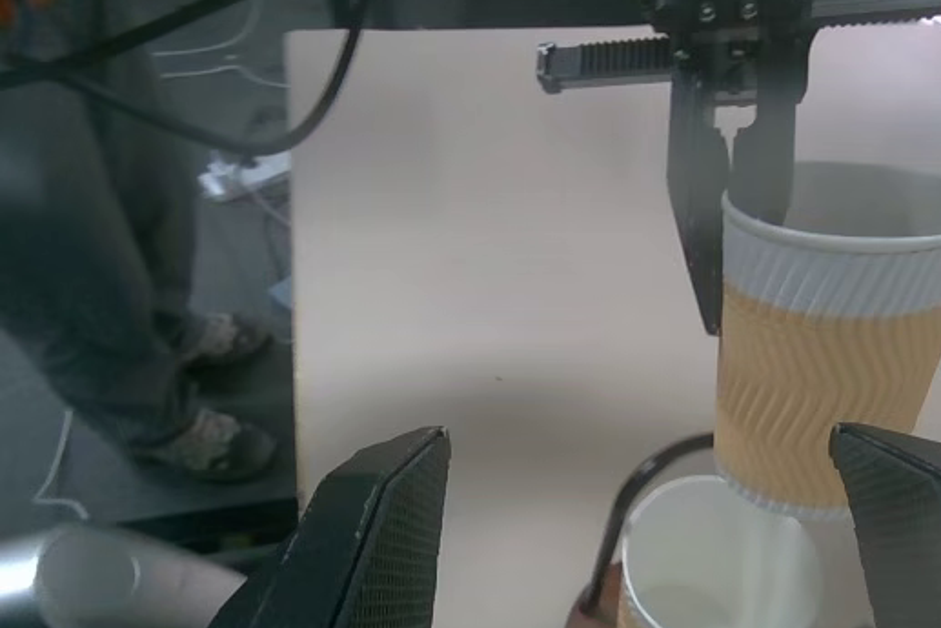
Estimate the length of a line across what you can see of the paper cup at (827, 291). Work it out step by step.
Real size ~ 10.2 cm
Edges: (749, 497), (876, 165)
Size in pixels = sqrt((876 - 749)**2 + (497 - 165)**2) = 355 px
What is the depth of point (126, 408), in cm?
100.5
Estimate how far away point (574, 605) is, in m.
0.335
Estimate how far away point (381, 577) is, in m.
0.072
